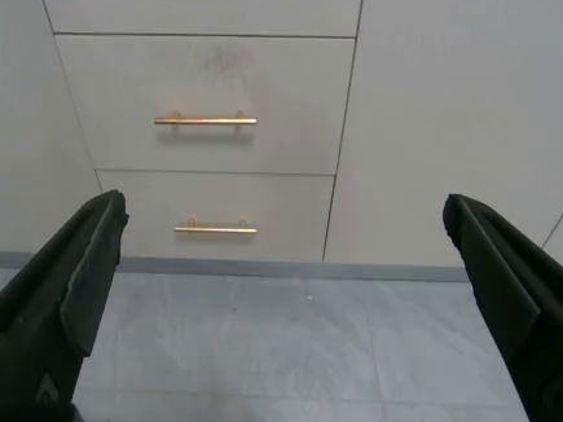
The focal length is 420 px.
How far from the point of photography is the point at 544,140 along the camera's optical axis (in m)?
0.738

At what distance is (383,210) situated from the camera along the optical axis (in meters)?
0.825

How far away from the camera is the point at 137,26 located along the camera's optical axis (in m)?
0.561

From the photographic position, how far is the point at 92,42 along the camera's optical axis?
0.572 metres

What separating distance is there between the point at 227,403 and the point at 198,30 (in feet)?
2.069

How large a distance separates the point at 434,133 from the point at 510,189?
8.72 inches

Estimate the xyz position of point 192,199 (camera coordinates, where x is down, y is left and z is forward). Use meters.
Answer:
(-0.021, 0.168, 0.780)

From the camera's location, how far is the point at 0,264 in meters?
0.953

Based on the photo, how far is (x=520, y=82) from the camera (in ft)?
2.163

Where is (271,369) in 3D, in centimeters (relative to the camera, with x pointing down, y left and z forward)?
(30.5, 2.0, 80.0)

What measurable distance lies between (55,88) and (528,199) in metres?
0.866

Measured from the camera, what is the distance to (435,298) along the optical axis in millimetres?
928

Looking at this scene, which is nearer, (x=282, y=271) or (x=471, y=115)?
(x=471, y=115)

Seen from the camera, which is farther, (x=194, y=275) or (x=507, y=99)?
(x=194, y=275)

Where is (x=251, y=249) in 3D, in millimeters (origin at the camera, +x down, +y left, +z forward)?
(81, 64, 885)

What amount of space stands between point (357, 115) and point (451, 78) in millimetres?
146

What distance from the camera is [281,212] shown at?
0.814m

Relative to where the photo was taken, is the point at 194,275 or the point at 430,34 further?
the point at 194,275

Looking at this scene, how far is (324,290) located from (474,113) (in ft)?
1.515

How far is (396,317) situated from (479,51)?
532 mm

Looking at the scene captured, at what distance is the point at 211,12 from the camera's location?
1.830 ft
